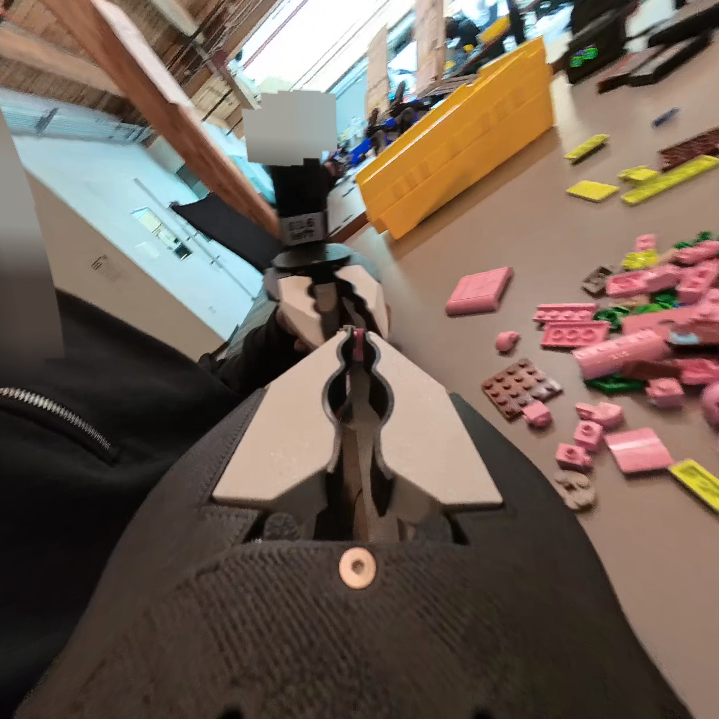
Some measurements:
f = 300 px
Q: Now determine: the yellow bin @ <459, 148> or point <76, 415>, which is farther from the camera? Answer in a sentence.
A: The yellow bin @ <459, 148> is the farther one.
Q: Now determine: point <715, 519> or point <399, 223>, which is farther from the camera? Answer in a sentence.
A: Point <399, 223> is the farther one.
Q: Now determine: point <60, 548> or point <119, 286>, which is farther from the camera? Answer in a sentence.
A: Point <119, 286> is the farther one.
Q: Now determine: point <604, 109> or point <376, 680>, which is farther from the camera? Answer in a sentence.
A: Point <604, 109> is the farther one.
